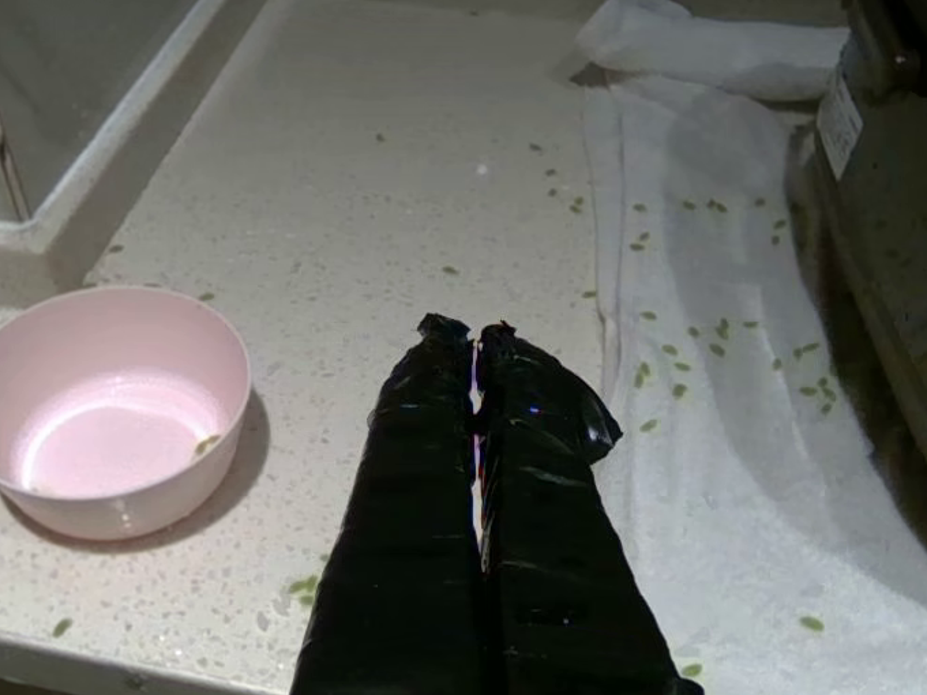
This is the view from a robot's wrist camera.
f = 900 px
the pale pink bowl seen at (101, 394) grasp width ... 11.7 centimetres
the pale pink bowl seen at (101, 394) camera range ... 41.7 centimetres
